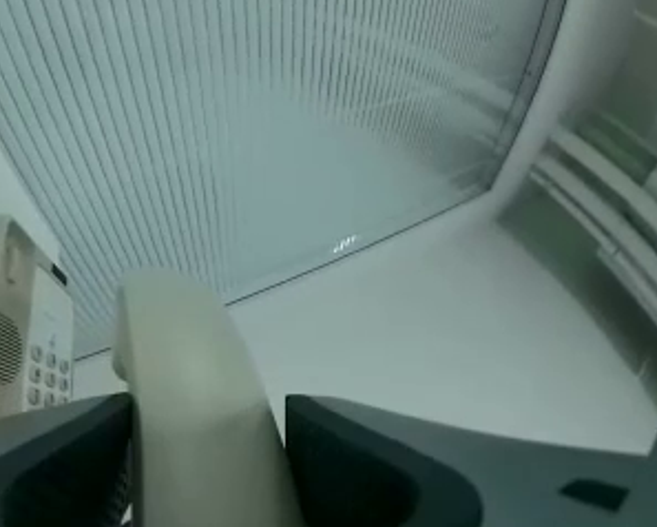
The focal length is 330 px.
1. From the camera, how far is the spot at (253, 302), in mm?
about 1086 mm
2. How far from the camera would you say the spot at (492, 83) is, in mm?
about 1025 mm
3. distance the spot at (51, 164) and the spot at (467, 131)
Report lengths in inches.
about 48.5 in
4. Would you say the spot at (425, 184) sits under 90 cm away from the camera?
no
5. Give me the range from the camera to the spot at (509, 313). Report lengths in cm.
about 141.8 cm
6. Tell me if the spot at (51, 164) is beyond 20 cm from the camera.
yes
